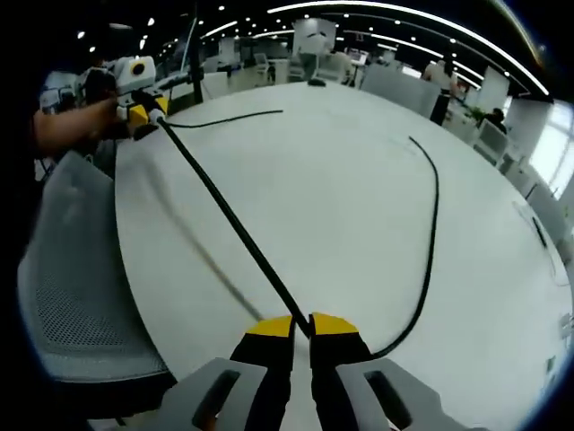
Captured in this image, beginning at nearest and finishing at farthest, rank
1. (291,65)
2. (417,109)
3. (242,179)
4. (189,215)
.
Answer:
(189,215), (242,179), (417,109), (291,65)

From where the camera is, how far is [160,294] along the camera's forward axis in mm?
153

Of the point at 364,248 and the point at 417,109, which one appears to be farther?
the point at 417,109

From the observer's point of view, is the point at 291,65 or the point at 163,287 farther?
the point at 291,65

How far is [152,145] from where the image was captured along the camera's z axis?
1.207 ft

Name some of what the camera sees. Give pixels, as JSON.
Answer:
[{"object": "cable", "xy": [232, 221]}]

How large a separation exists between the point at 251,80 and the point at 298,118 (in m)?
4.412

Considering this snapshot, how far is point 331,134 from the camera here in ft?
1.275

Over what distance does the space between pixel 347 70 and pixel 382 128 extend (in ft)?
9.609

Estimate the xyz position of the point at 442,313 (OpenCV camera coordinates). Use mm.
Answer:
(169, 103, 148)

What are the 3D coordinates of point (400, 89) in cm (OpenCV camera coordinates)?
(62.0, -77.8, 77.4)

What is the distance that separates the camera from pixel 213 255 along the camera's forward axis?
0.617ft

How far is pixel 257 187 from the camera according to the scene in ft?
0.853

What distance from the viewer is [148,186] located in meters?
0.261

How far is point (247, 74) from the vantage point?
3432 mm

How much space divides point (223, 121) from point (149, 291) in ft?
1.444

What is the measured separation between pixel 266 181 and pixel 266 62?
455.8 cm

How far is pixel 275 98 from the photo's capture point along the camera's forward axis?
0.586 meters
